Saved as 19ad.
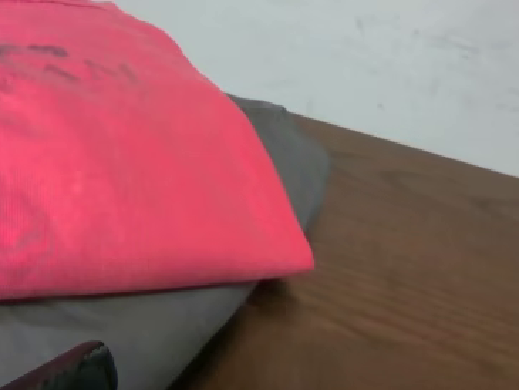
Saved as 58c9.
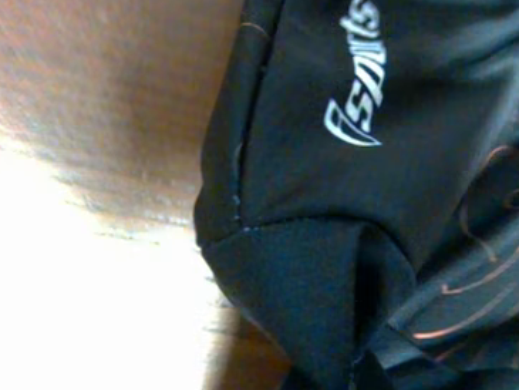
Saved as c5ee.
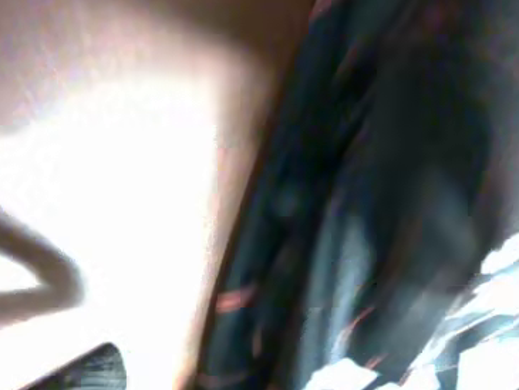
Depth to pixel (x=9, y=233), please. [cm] Approximately 9.6 cm
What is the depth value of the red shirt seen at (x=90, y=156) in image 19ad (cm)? Approximately 21.4 cm
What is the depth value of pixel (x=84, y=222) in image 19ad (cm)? Approximately 19.6 cm
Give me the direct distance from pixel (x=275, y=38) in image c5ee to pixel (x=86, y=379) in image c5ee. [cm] Approximately 7.6 cm
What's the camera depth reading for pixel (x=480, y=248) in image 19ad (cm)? Approximately 42.1 cm
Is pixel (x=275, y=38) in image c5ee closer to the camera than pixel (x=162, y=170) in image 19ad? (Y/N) Y
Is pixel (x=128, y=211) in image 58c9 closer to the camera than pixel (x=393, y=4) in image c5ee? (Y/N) N
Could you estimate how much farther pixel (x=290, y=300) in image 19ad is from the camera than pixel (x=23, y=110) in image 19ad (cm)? Approximately 10.9 cm
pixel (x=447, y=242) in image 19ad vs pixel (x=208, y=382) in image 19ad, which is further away Pixel (x=447, y=242) in image 19ad
